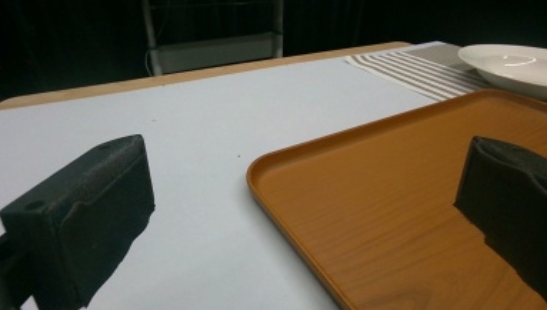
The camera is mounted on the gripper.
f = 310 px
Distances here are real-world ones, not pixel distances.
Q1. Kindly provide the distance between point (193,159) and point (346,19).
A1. 1.429 m

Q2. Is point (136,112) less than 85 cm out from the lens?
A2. yes

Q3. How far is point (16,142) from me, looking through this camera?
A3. 0.298 m

